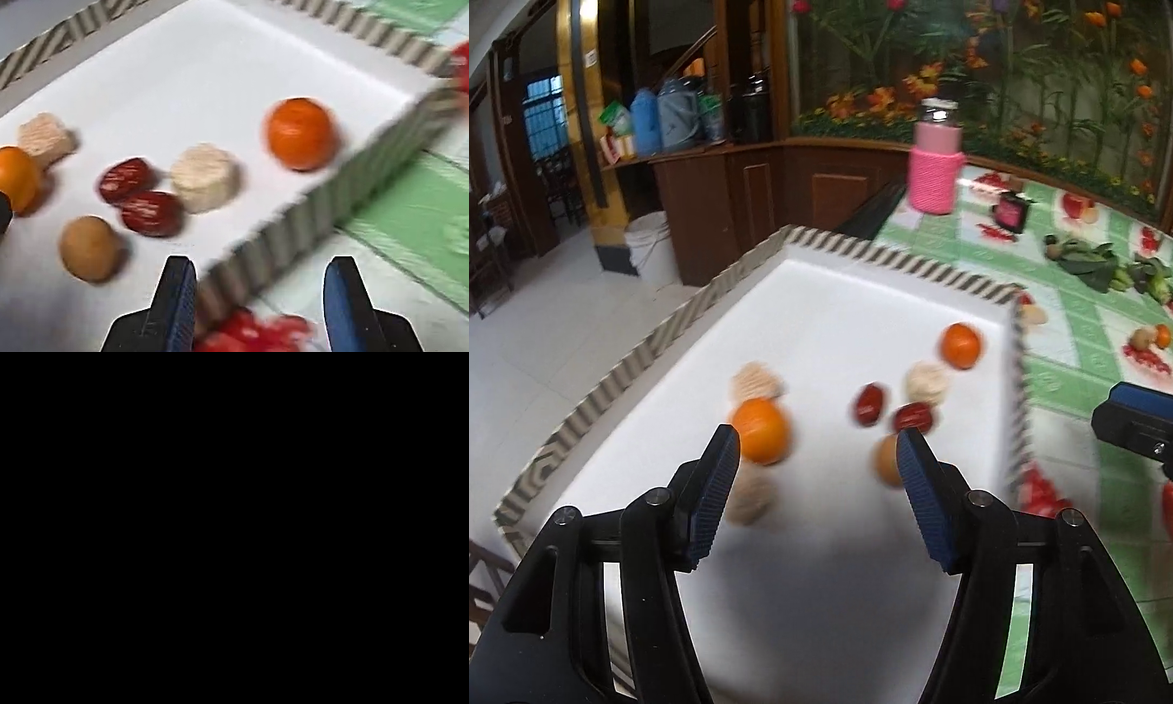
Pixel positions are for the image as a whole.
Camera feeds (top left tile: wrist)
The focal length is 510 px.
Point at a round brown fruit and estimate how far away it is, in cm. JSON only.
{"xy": [88, 247], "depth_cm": 20.1}
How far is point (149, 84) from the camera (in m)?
0.305
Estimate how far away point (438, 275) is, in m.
0.187
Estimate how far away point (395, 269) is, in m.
0.194
